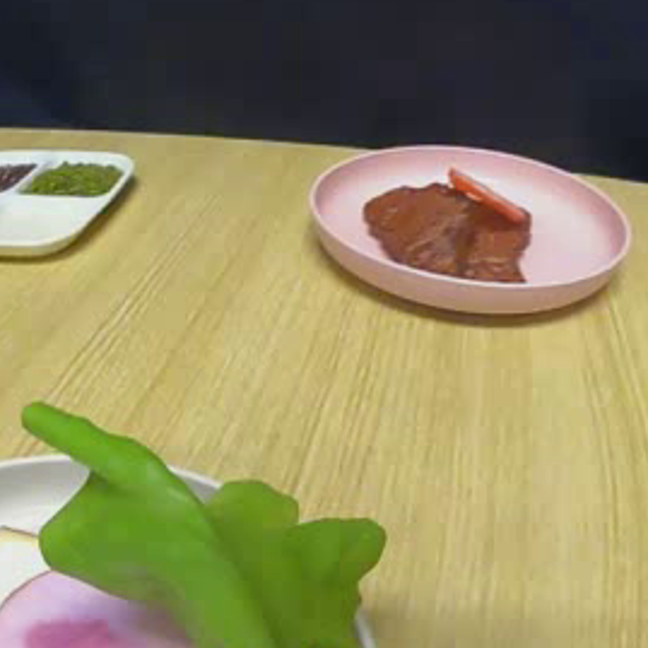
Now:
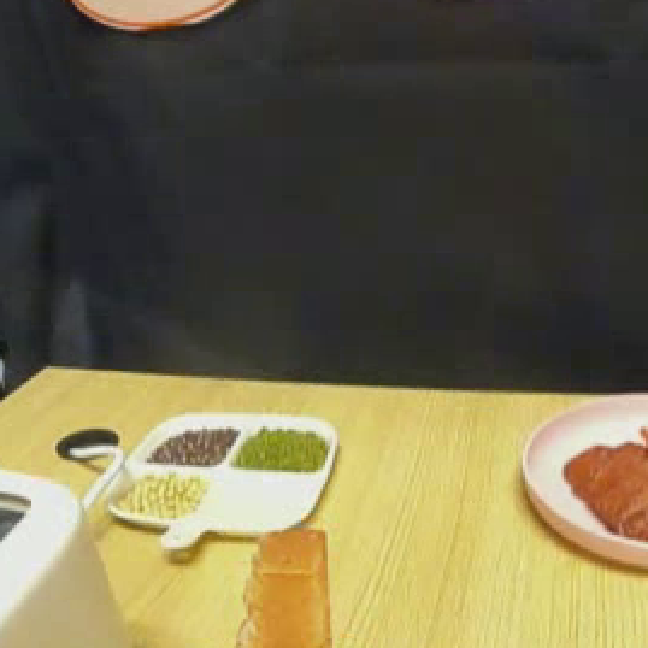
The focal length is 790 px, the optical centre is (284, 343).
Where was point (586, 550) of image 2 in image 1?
[366, 283]
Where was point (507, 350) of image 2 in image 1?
[342, 123]
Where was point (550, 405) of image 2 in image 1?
[363, 153]
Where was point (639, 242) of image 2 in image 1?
[483, 15]
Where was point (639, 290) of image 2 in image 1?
[481, 65]
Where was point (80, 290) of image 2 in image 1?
out of view
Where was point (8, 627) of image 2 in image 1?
out of view
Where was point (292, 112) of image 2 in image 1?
out of view
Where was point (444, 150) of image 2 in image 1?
out of view
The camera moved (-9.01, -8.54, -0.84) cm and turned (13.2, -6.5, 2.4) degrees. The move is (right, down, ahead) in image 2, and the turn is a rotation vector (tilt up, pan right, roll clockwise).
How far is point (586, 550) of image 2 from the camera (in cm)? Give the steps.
Same point in image 1: (366, 283)
Lens distortion: too large to triangulate
Depth by eye ≈ 46.1 cm
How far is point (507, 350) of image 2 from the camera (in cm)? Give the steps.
Same point in image 1: (342, 123)
Lens distortion: too large to triangulate
Depth by eye ≈ 79.4 cm
